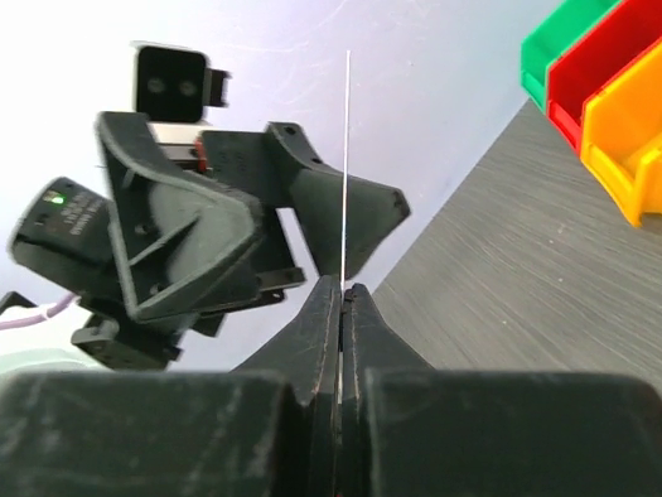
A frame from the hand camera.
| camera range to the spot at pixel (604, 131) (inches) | 18.6 |
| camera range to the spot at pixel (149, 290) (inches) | 8.3 |
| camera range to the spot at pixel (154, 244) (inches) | 8.4 |
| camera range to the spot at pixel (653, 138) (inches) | 18.5 |
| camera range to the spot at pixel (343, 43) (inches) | 27.7 |
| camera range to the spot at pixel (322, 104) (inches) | 28.6 |
